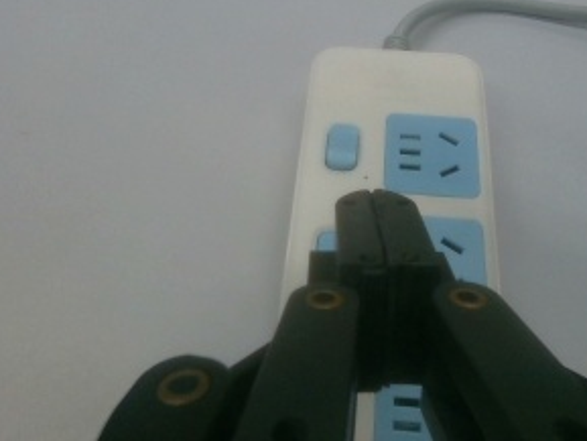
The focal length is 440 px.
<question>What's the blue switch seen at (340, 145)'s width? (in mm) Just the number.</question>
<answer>12</answer>
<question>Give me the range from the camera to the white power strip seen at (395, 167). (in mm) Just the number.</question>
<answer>163</answer>
